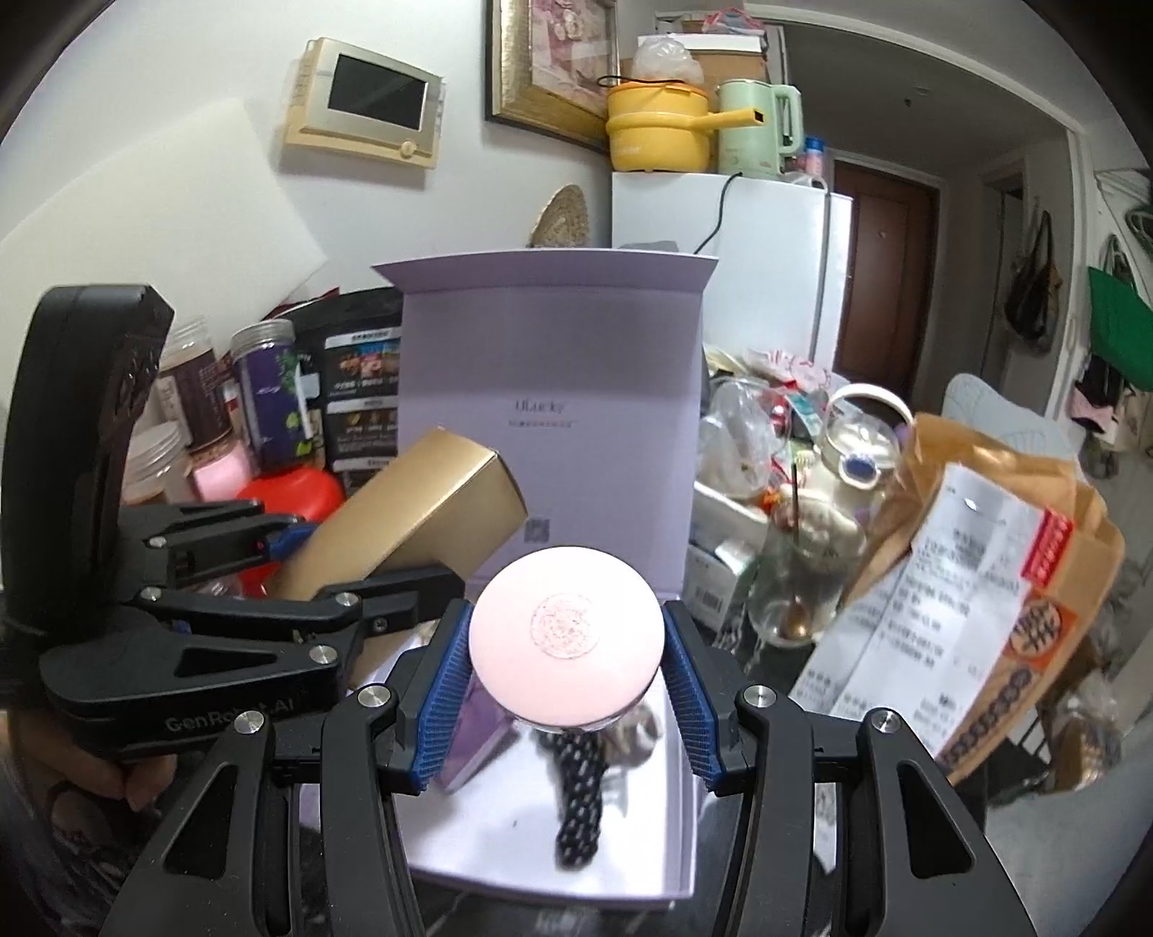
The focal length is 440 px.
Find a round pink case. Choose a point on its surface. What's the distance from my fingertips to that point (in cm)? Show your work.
Where the fingertips would meet: at (571, 614), depth ≈ 12.9 cm
Round pink case: at (566, 632), depth ≈ 10.6 cm
Ahead = object depth - fingertip depth = 10.6 - 12.9 = -2.3 cm
Right of the fingertips ≈ -0.1 cm
Down from the fingertips ≈ -0.2 cm
Distance = √(ahead² + right² + down²) = √((-2.3)² + (-0.1)² + (-0.2)²) = 2.3 cm
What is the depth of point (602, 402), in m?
0.30
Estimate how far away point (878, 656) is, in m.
0.19
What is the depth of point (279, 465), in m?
0.29
